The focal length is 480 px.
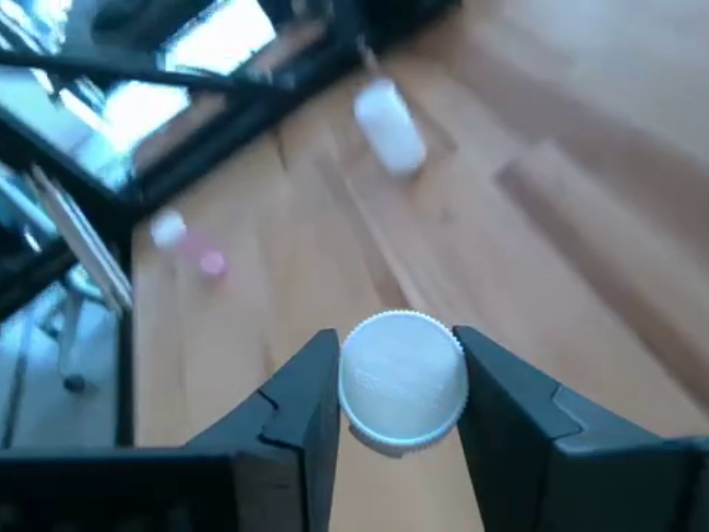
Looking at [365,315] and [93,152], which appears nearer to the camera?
[365,315]

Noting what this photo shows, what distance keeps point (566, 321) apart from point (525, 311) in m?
0.02

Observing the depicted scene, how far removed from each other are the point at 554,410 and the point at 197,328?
13.67 inches

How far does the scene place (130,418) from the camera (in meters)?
0.36

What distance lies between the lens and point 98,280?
0.45 meters

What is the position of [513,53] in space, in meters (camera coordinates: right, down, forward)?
(0.124, -0.166, 0.372)

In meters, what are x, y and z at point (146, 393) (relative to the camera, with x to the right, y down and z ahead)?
(-0.160, 0.098, 0.366)

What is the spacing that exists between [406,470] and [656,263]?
0.539ft

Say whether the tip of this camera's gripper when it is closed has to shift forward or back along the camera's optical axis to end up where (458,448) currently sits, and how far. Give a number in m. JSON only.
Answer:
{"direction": "forward", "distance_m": 0.129}

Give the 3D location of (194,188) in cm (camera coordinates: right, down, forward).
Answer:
(-16.6, -8.1, 49.4)

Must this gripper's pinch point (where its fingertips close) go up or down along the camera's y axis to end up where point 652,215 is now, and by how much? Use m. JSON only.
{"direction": "up", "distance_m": 0.046}

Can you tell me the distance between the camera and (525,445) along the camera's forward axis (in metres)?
0.07

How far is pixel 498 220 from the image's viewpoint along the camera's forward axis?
299 mm

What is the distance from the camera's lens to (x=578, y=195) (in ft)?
0.92

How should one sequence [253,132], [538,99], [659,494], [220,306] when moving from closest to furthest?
[659,494] → [538,99] → [220,306] → [253,132]

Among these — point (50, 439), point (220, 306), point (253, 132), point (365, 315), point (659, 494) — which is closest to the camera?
point (659, 494)

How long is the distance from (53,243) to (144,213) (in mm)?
111

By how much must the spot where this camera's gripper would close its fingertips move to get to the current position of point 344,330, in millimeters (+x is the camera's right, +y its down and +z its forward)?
(-16, 23, 200)

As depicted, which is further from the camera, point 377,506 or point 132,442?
point 132,442

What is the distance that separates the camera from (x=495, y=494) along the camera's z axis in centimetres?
7.6

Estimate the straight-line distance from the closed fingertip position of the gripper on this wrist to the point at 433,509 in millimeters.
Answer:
157

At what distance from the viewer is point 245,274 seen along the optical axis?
384 millimetres

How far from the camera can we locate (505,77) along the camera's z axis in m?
0.36

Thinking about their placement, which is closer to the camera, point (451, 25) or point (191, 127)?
point (451, 25)

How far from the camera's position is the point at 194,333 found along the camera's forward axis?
376 millimetres

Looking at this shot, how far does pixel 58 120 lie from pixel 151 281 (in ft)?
0.60

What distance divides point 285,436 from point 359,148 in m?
0.36
